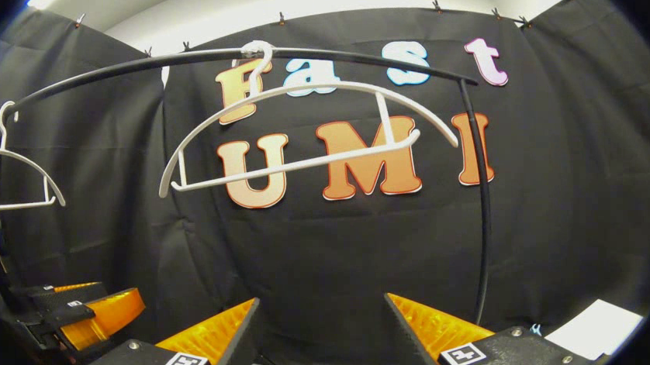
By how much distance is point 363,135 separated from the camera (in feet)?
3.034

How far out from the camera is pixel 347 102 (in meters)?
0.942

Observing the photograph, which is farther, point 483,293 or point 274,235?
point 274,235

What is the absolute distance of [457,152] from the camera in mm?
824

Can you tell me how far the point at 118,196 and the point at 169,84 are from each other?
28.69 inches

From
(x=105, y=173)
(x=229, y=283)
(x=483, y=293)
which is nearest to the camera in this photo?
(x=483, y=293)

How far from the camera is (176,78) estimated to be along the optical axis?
1029 mm

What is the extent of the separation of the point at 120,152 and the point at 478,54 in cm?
162.4

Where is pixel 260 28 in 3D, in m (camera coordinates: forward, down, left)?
(0.990, -0.883, 0.314)

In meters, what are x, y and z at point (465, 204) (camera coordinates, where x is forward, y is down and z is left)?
(0.799, 0.088, -0.511)

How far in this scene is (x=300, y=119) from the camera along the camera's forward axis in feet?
3.194

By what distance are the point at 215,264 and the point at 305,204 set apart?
49.0cm

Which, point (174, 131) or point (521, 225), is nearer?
point (521, 225)

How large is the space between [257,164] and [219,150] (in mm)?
204

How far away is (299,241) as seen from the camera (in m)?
0.878

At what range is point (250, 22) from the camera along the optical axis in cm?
101.2

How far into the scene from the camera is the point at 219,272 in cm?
91.1

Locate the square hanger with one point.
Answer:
[312, 132]
